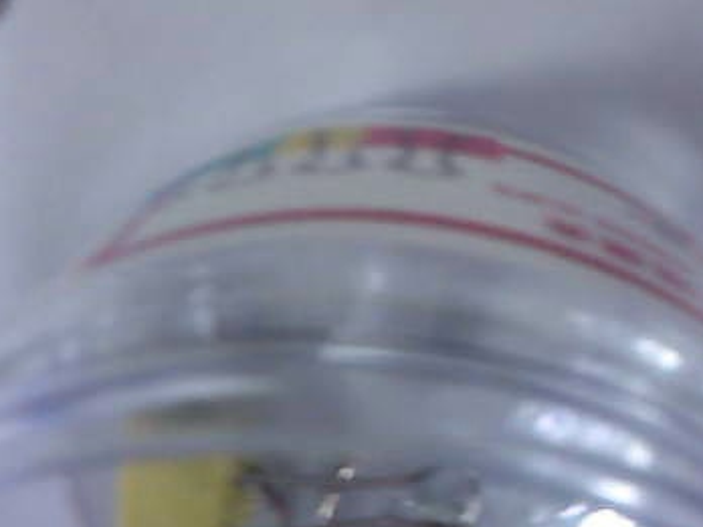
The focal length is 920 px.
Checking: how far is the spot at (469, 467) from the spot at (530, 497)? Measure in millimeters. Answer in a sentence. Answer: I'd say 11 mm.
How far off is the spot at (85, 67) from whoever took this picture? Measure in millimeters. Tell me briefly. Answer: 113 mm, roughly.
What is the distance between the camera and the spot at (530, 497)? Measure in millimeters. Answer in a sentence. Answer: The depth is 126 mm.
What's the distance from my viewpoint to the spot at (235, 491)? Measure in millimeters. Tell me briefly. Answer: About 126 mm from the camera.
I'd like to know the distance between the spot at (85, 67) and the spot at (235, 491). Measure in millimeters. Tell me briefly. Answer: About 58 mm.
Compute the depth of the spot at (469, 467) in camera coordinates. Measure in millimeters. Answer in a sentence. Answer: Its depth is about 123 mm.
